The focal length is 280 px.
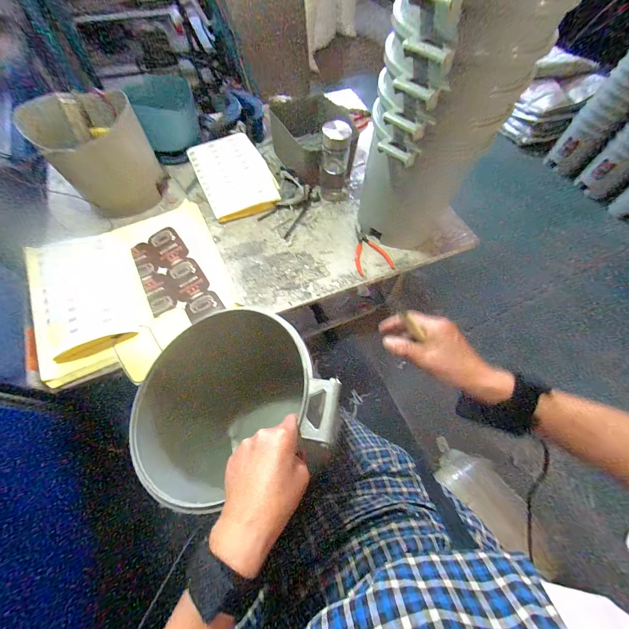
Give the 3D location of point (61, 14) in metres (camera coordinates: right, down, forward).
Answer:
(-1.260, -1.495, 1.398)

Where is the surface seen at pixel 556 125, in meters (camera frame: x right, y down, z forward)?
(1.565, -1.224, 1.819)

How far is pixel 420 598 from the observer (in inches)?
7.50

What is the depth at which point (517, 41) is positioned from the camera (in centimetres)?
39.6

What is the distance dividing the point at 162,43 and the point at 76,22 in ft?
1.32

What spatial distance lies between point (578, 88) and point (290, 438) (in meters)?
2.75

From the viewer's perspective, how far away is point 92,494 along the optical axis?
516mm

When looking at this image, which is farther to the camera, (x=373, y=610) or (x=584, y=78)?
(x=584, y=78)

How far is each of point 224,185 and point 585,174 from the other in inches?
90.62

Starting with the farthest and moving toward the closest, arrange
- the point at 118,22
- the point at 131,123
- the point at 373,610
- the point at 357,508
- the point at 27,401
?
the point at 118,22, the point at 131,123, the point at 27,401, the point at 357,508, the point at 373,610

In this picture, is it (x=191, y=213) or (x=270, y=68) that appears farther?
(x=270, y=68)

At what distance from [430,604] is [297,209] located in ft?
2.54

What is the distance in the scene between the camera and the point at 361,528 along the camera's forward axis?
330mm

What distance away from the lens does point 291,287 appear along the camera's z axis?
2.186ft

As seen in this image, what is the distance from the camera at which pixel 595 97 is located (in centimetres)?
155.7

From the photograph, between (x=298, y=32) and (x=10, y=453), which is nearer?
(x=10, y=453)

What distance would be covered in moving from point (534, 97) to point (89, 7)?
268.7 centimetres

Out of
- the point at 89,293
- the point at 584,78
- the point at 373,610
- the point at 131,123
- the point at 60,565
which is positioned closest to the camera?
the point at 373,610

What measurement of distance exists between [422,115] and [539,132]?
224.9 centimetres

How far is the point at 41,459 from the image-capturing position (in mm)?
475

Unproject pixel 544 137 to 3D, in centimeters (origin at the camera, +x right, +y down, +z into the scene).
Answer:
(157.6, -121.1, 192.5)

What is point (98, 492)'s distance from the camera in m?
0.52

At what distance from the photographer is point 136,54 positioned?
5.317 feet
